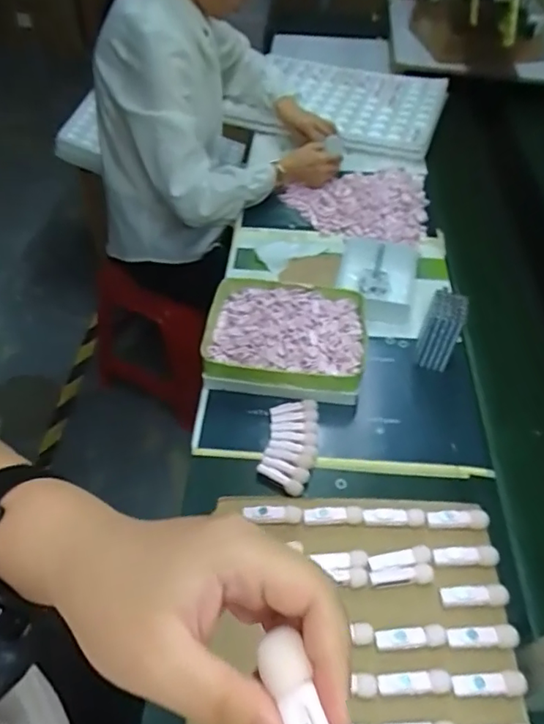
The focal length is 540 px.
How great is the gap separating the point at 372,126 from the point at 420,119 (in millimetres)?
116

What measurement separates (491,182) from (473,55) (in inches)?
16.67

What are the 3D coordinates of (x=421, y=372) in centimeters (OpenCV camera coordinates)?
(23.2, 1.6, 83.6)

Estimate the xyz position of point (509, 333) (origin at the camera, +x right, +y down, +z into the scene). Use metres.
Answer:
(0.472, -0.057, 1.064)

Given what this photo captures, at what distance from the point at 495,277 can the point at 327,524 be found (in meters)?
0.706

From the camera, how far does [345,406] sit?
787 mm

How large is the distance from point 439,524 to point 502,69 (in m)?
1.218

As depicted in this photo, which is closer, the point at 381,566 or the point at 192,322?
the point at 381,566

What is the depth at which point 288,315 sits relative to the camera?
2.650ft

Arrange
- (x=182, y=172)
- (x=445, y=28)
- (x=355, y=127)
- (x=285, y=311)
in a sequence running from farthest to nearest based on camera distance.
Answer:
1. (x=445, y=28)
2. (x=355, y=127)
3. (x=182, y=172)
4. (x=285, y=311)

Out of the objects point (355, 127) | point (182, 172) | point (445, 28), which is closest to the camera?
point (182, 172)

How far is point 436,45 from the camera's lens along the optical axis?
131.6 cm

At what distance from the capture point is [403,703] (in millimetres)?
481

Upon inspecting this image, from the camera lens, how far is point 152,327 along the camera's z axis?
1685 mm

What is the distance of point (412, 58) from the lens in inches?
52.14

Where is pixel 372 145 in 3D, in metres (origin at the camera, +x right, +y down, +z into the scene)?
(0.220, -0.476, 1.166)

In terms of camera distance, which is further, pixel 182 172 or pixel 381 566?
pixel 182 172

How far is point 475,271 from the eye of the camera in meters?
1.078

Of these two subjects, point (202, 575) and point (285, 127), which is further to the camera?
point (285, 127)

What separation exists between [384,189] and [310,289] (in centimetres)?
33.4

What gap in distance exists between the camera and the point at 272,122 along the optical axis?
122.5cm

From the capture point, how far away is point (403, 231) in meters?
0.993

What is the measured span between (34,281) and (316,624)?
1.928 m
